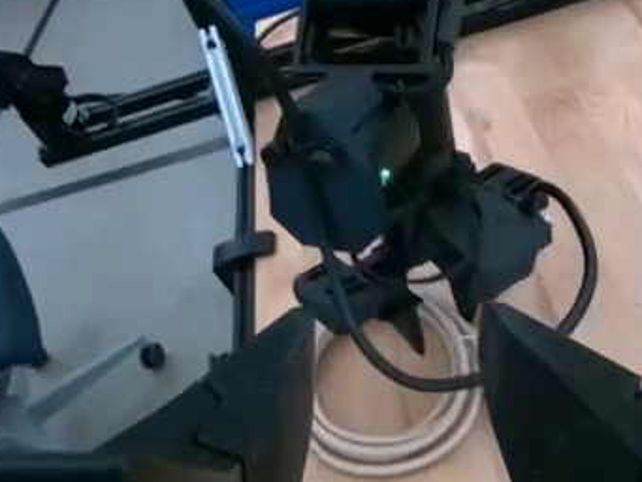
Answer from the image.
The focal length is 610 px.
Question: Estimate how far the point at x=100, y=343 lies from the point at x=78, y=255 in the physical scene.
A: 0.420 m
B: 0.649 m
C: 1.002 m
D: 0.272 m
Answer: A

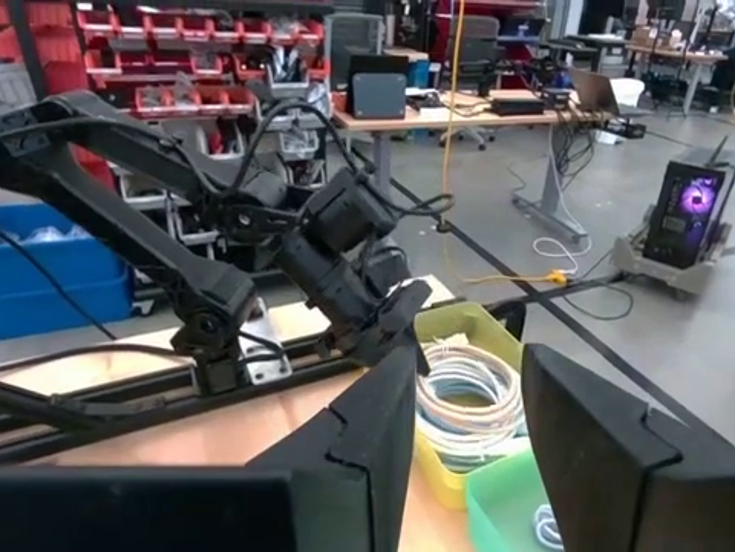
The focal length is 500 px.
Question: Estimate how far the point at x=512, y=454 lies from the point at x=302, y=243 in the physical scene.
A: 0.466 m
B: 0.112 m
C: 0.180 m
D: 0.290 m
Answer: D

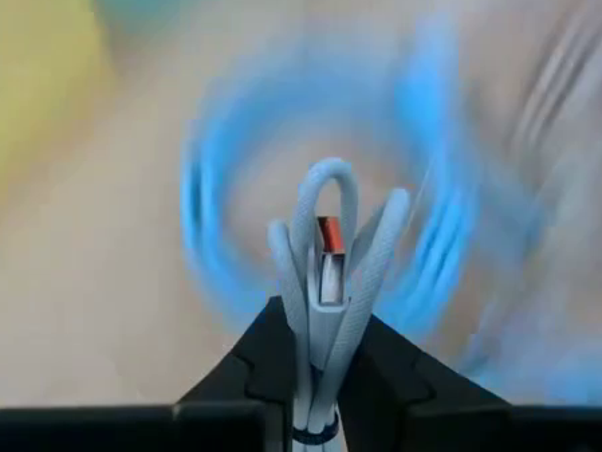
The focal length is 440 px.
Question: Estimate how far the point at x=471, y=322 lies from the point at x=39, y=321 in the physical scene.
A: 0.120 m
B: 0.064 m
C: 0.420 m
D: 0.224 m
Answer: D

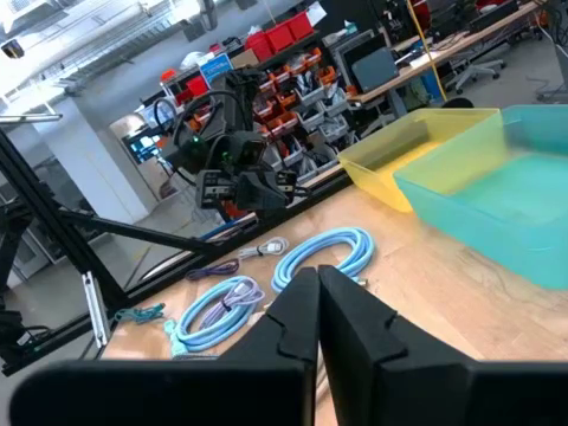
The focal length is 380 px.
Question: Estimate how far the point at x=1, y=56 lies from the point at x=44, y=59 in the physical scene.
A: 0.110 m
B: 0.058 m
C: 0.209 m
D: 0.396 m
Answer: D

